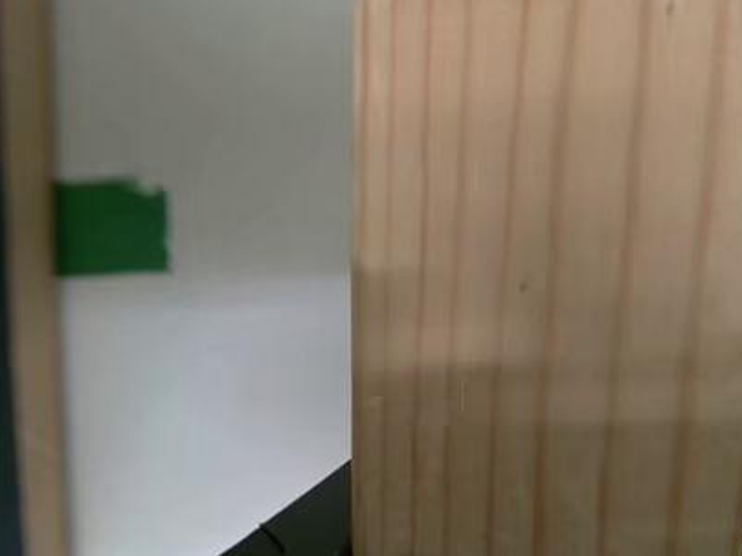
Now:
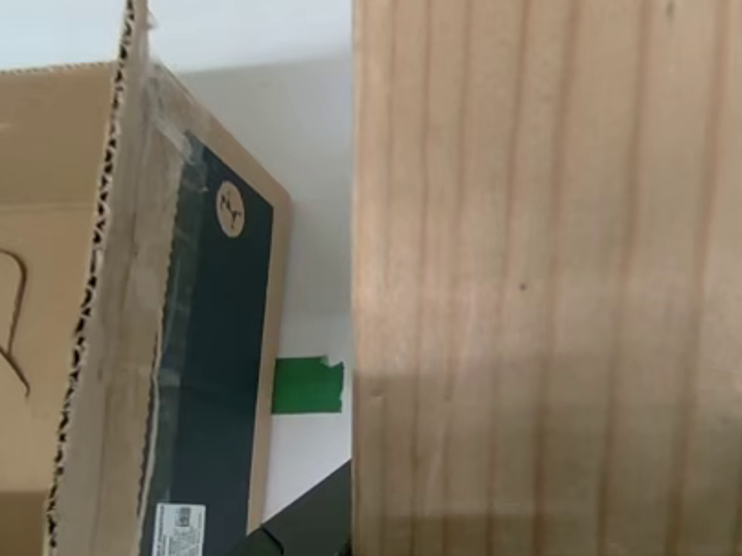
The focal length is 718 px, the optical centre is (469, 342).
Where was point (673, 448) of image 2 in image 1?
moved
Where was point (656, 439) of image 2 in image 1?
moved
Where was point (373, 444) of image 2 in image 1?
moved
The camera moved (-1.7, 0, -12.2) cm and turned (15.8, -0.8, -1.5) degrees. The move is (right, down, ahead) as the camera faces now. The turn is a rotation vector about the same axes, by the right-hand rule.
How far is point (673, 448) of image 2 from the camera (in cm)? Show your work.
Match in image 1: it moved, so can't triangulate
Depth: about 6.5 cm
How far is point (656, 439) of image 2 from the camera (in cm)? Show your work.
Match in image 1: it moved, so can't triangulate
Depth: about 6.5 cm
